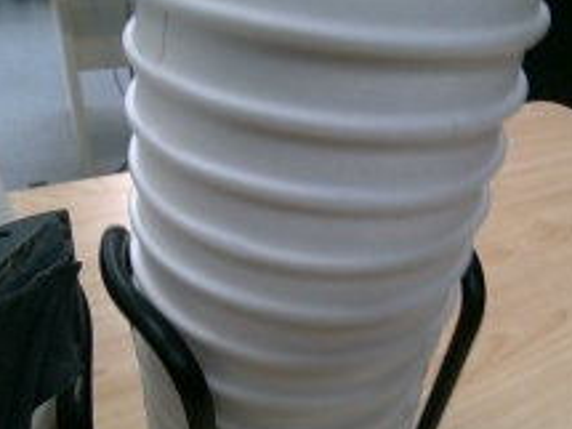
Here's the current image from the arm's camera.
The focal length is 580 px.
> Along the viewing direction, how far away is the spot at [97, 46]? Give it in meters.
The depth is 1.478 m.
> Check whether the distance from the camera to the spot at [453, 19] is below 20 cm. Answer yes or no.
yes
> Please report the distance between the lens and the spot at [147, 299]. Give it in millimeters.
Maybe 137 mm.
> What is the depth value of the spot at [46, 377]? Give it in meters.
I'd estimate 0.080 m.
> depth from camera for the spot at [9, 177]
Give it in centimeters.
Close to 168.1 cm.
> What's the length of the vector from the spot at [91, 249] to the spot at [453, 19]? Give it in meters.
I get 0.312 m.
